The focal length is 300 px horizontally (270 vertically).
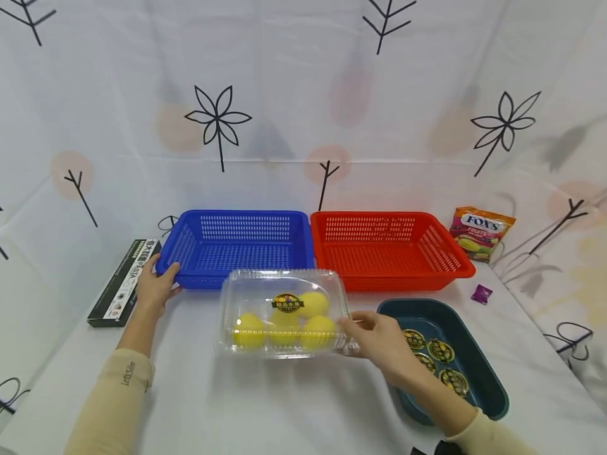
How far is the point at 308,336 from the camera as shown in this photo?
1.665 ft

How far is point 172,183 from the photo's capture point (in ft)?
2.439

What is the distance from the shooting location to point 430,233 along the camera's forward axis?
32.45 inches

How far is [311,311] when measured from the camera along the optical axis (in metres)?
0.561

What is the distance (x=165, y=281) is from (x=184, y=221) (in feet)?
0.828

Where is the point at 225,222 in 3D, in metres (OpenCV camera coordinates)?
(-0.226, -0.015, 0.842)

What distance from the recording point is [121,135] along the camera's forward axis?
640mm

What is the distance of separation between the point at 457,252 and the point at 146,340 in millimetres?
669

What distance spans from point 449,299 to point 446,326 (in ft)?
0.343

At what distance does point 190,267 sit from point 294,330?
363 mm

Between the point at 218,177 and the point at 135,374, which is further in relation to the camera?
the point at 218,177

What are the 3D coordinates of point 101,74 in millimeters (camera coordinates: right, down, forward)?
(-394, -332, 552)

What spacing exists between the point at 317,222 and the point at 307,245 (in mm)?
109

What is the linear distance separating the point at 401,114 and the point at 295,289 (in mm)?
473

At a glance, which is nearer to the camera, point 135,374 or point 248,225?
point 135,374

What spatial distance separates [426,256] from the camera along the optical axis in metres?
0.818

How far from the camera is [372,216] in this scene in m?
0.852

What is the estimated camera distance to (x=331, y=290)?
20.58 inches

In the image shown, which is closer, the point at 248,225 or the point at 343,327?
the point at 343,327

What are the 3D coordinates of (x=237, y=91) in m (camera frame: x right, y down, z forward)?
(-0.133, -0.304, 0.591)

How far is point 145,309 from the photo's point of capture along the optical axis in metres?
0.491

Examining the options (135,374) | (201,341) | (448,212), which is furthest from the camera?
(448,212)

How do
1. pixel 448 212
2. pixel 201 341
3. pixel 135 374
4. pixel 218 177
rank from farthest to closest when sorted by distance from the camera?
pixel 448 212 > pixel 218 177 > pixel 201 341 > pixel 135 374
